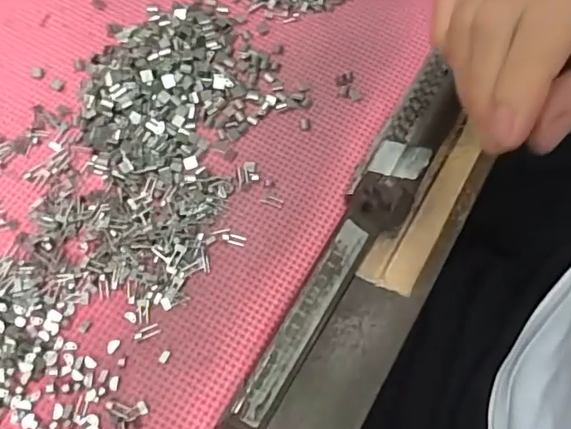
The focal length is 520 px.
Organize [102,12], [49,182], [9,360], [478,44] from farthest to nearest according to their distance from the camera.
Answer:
1. [102,12]
2. [49,182]
3. [9,360]
4. [478,44]

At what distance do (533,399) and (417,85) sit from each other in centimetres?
20.4

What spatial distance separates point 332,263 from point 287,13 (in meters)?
0.169

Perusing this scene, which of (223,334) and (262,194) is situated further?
(262,194)

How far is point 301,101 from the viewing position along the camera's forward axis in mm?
310

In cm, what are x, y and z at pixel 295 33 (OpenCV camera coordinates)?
(0.6, -11.3, 32.9)

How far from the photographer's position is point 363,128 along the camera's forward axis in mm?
305

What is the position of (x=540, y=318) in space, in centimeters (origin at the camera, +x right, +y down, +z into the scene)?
(17.5, 7.1, 34.8)

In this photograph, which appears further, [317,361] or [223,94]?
[223,94]

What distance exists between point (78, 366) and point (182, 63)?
0.175 metres

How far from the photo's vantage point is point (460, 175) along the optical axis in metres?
0.308

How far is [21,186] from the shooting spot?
29.2 centimetres

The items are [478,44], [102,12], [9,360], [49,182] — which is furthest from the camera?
[102,12]

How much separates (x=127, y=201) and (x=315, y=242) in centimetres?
10.3

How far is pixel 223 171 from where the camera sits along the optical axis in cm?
29.5

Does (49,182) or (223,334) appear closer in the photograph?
(223,334)

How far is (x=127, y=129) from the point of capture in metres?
0.293

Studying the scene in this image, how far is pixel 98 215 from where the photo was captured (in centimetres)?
28.1

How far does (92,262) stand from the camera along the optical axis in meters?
0.271

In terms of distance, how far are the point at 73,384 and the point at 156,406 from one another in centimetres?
4.1

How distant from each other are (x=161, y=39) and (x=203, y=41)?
25 mm

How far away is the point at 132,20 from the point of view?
0.335m

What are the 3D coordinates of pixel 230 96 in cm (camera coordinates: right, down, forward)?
(-3.2, -7.0, 31.1)
